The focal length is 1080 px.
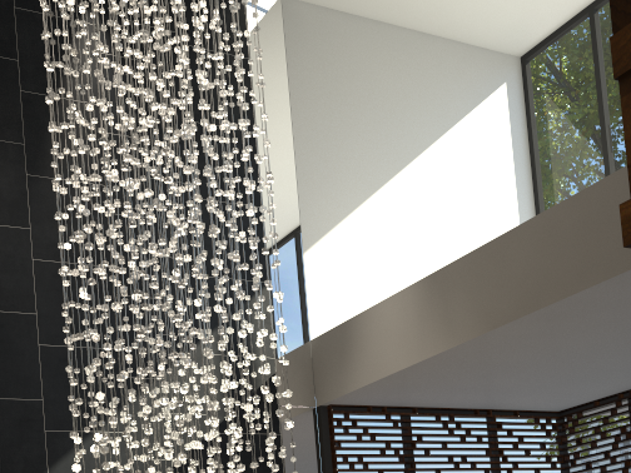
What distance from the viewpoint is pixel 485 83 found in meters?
9.79

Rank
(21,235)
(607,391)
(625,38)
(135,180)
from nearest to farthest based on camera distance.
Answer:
1. (625,38)
2. (135,180)
3. (21,235)
4. (607,391)

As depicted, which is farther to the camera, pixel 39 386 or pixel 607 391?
pixel 607 391

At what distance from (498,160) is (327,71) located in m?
1.67

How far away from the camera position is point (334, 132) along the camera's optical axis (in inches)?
349

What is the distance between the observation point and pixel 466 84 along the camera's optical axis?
9.68 m

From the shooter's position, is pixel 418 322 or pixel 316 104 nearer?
pixel 418 322

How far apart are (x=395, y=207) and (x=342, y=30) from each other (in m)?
1.40

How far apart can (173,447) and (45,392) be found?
2.94 feet

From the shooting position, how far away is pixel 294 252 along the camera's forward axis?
8.33 meters

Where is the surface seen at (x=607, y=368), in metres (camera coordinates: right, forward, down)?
(2.02, 7.42, 0.87)

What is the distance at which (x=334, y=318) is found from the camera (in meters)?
8.30

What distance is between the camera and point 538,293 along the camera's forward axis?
5873mm

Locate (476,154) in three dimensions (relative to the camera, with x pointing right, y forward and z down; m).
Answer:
(1.35, 9.49, -0.66)

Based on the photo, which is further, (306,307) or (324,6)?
(324,6)

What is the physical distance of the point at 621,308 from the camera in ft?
19.5

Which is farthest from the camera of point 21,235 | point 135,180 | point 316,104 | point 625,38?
point 316,104

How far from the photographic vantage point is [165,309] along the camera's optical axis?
6.44 metres

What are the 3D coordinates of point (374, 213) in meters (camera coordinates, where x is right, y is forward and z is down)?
(0.47, 8.80, -0.17)

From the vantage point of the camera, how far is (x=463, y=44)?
9799 millimetres

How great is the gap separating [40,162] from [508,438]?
406cm

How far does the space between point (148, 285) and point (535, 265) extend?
2419mm

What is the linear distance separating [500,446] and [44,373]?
3.65 meters
